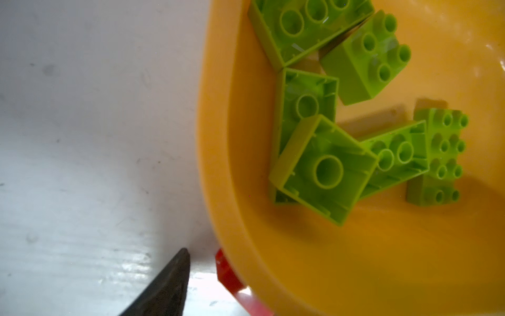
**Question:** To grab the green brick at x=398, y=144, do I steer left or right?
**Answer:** Right.

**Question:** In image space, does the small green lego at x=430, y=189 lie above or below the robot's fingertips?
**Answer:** Above.

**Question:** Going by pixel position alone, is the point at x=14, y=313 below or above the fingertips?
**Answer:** Below.

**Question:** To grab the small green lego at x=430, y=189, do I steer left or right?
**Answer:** Right.

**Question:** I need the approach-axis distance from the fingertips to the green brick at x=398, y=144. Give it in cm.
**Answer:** Approx. 3.8 centimetres.

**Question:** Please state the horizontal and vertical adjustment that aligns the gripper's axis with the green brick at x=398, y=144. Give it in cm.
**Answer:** 9.2 centimetres right; 4.4 centimetres up.

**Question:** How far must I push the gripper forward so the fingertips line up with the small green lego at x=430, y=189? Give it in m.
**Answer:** Approx. 0.034 metres.

